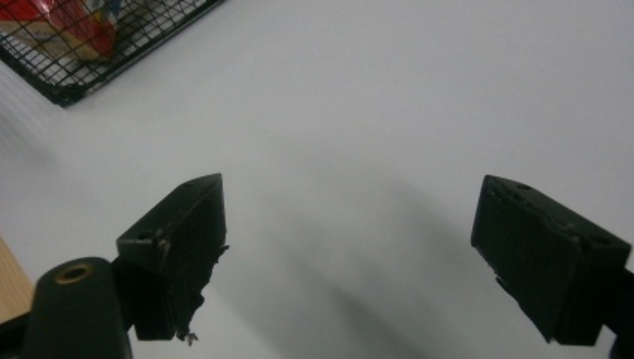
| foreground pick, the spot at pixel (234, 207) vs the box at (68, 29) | the spot at pixel (234, 207) |
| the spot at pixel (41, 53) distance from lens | 25.6cm |
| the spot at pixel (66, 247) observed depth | 18.4cm |
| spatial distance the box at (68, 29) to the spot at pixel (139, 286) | 24.3cm |
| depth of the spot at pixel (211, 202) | 8.5cm |
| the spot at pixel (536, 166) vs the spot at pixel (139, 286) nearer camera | the spot at pixel (139, 286) |
